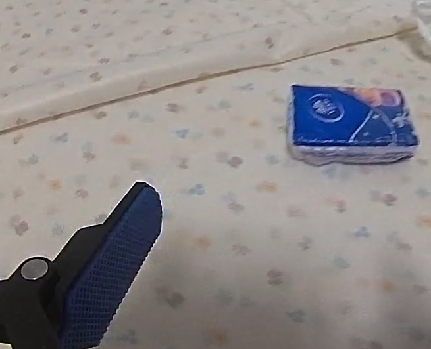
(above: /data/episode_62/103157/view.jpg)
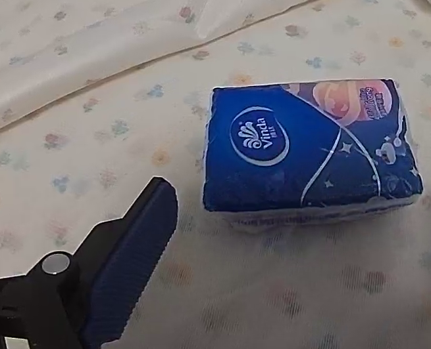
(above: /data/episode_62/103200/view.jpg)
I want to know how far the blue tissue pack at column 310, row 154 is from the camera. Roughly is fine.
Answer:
About 0.13 meters.
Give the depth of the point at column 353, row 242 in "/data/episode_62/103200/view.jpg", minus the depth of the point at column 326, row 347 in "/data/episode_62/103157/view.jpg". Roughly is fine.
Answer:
-0.03 meters.
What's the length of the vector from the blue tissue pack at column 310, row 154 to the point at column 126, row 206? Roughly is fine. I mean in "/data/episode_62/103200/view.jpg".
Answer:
About 0.07 meters.
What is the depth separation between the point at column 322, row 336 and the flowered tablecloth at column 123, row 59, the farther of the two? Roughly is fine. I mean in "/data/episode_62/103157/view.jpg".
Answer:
About 0.09 meters.
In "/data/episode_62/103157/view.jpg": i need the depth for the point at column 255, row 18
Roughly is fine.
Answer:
About 0.32 meters.
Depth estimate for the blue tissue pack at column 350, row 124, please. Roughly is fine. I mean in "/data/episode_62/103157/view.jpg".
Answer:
About 0.22 meters.
